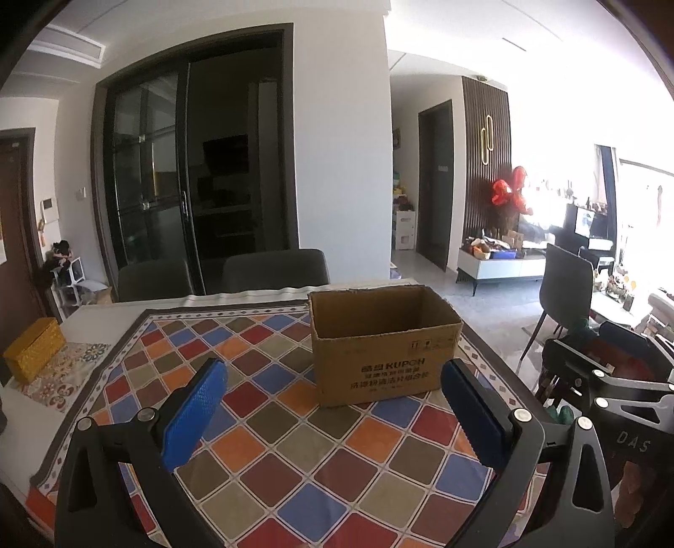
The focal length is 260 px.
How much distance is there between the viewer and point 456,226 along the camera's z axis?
102.16 inches

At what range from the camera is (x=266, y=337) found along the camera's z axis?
601 millimetres

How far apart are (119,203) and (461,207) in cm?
316.7

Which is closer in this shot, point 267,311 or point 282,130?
point 267,311

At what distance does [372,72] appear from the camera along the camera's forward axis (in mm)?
1178

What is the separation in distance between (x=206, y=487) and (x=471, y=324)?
210.7 centimetres

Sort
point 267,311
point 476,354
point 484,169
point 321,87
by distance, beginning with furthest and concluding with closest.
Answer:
1. point 484,169
2. point 321,87
3. point 267,311
4. point 476,354

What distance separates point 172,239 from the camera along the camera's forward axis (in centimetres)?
155.6

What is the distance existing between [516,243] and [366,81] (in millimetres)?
2234

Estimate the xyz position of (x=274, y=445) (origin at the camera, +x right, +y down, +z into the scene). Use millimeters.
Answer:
(-90, 239, 332)

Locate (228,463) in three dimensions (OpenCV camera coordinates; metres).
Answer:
(-0.154, 0.259, 0.293)

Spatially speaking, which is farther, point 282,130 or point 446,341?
point 282,130

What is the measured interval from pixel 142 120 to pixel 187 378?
185.0cm

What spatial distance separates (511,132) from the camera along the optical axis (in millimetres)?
2023

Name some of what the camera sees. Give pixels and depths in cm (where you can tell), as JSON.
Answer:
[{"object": "brown cardboard box", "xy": [379, 350], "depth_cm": 35.8}, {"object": "yellow woven box", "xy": [36, 354]}, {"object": "patterned mat", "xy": [70, 371]}]

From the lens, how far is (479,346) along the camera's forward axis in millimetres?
528

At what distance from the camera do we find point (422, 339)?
36.0cm

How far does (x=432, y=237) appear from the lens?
3.430m
